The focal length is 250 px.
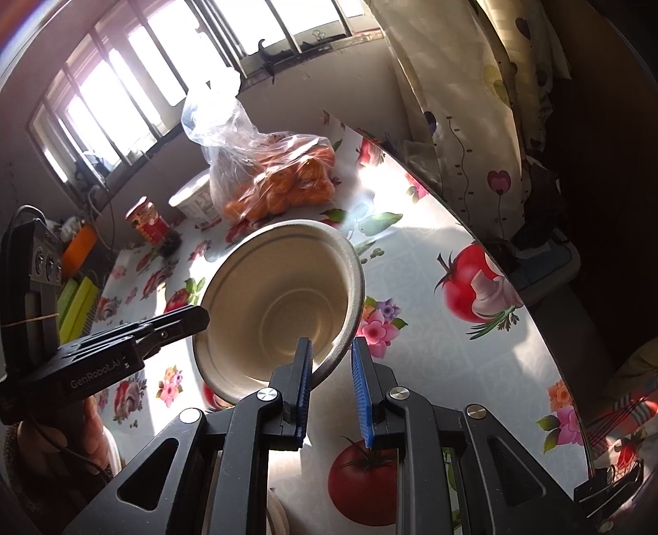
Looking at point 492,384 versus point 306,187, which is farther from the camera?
point 306,187

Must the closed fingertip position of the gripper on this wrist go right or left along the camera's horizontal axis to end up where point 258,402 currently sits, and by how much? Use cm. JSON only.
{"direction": "left", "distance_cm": 2.4}

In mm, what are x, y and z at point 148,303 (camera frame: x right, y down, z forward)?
(-341, 46, 389)

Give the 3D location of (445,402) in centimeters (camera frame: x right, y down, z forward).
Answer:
(7.7, 8.1, 14.1)

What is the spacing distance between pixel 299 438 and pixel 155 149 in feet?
2.486

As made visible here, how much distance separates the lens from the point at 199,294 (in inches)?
12.91

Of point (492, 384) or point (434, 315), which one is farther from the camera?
point (434, 315)

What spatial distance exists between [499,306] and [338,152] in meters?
0.372

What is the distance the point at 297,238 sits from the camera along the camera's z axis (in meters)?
0.183

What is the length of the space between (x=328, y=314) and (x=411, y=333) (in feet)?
0.213

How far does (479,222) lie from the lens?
0.379m

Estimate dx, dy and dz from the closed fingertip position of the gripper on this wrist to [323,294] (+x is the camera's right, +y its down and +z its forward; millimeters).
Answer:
(-5, -26, 57)

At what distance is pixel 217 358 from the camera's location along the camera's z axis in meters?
0.162

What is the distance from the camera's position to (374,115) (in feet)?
1.717

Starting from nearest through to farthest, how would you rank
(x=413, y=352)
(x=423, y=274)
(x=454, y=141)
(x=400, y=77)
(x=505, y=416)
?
(x=505, y=416) < (x=413, y=352) < (x=423, y=274) < (x=454, y=141) < (x=400, y=77)

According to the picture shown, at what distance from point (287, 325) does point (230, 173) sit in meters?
0.289

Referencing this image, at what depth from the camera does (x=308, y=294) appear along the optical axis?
192 millimetres

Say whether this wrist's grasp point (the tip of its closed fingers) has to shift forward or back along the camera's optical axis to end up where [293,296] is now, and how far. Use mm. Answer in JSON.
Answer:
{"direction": "forward", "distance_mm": 67}

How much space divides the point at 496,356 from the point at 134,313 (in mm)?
568

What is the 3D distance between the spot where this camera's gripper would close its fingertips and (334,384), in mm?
68

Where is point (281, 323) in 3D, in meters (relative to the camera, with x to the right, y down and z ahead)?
(-0.036, 0.034, 0.193)

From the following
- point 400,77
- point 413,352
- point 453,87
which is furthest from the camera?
point 400,77

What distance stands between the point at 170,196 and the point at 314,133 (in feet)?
1.446

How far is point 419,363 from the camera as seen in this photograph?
16.6 cm

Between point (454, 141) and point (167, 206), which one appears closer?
point (454, 141)

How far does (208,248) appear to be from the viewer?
1.329 feet

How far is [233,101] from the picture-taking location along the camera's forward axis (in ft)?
0.730
